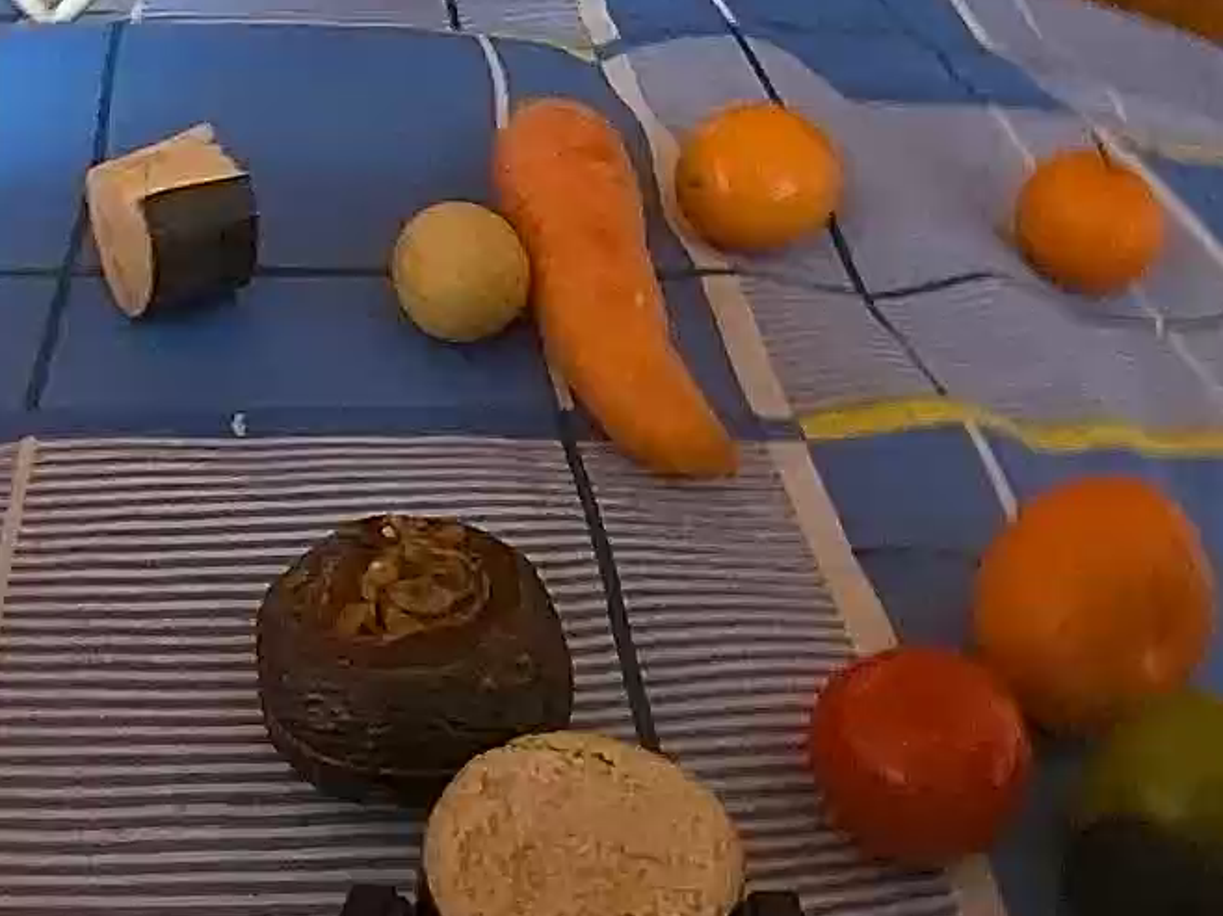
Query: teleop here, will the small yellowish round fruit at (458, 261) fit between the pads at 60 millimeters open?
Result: Yes
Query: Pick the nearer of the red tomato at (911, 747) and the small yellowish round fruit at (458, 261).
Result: The nearer to the camera, of the red tomato at (911, 747) and the small yellowish round fruit at (458, 261), is the red tomato.
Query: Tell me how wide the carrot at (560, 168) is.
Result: From the image, the width of the carrot at (560, 168) is estimated at 23 millimeters.
